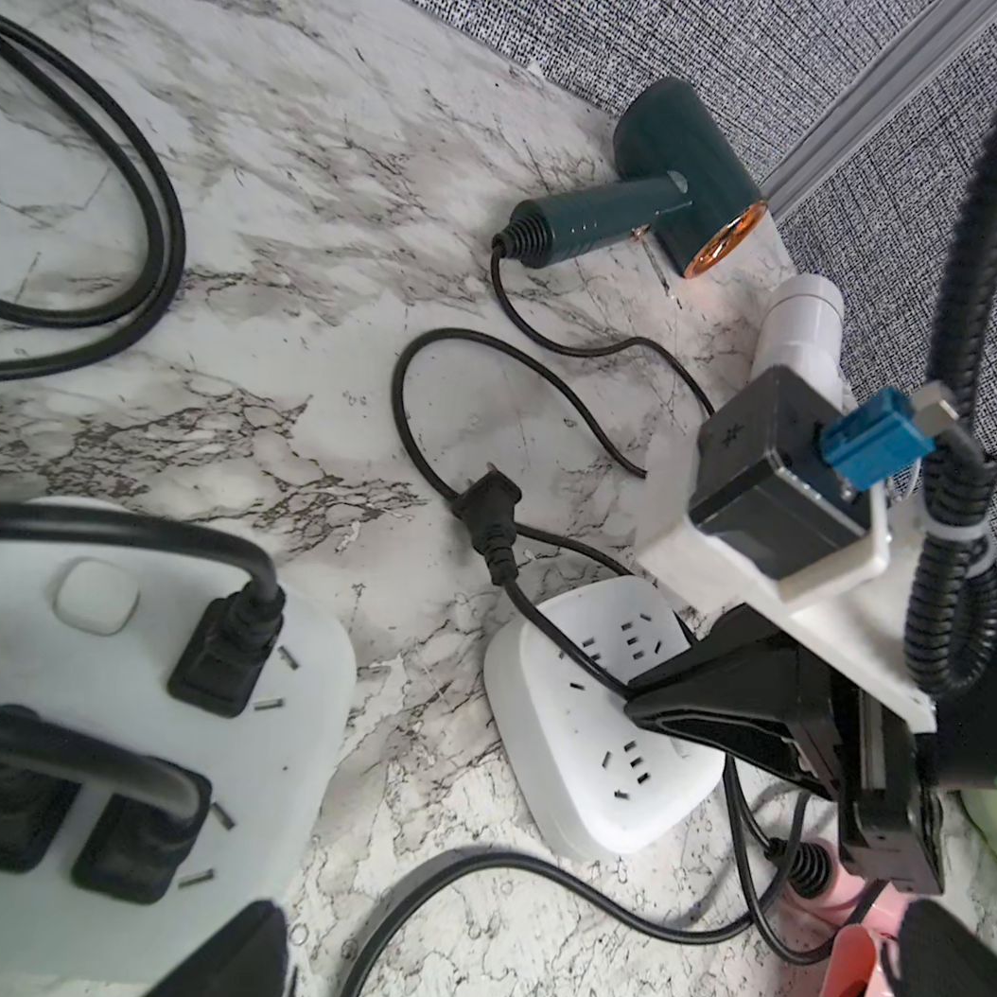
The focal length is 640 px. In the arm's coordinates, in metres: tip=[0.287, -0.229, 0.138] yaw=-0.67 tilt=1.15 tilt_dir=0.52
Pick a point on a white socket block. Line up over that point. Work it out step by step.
White socket block: at (614, 782)
Where the gripper would land: (298, 951)
Offset right in the image ≈ 0.093 m
Offset up in the image ≈ 0.052 m
Image right, in the arm's axes = (cos(yaw), sin(yaw)) = (cos(-0.67), sin(-0.67)) = (0.784, -0.621)
Image up, in the arm's axes = (-sin(yaw), cos(yaw)) = (0.621, 0.784)
Move = offset right · image right + offset up · image up = 0.093 · (0.784, -0.621) + 0.052 · (0.621, 0.784) = (0.105, -0.017) m
New position = tip + move = (0.287, -0.229) + (0.105, -0.017) = (0.392, -0.246) m
Length of the move = √(0.105² + (-0.017)²) = 0.106 m
Lined up before moving (within 0.02 m)? 0.106 ≥ 0.02, so no
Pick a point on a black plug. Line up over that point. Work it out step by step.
Black plug: at (481, 506)
Where the gripper would land: (298, 951)
Offset right in the image ≈ 0.032 m
Offset up in the image ≈ 0.145 m
Image right, in the arm's axes = (cos(yaw), sin(yaw)) = (cos(-0.67), sin(-0.67)) = (0.784, -0.621)
Image up, in the arm's axes = (-sin(yaw), cos(yaw)) = (0.621, 0.784)
Move = offset right · image right + offset up · image up = 0.032 · (0.784, -0.621) + 0.145 · (0.621, 0.784) = (0.115, 0.094) m
New position = tip + move = (0.287, -0.229) + (0.115, 0.094) = (0.402, -0.135) m
Length of the move = √(0.115² + 0.094²) = 0.149 m
Lined up before moving (within 0.02 m)? 0.149 ≥ 0.02, so no
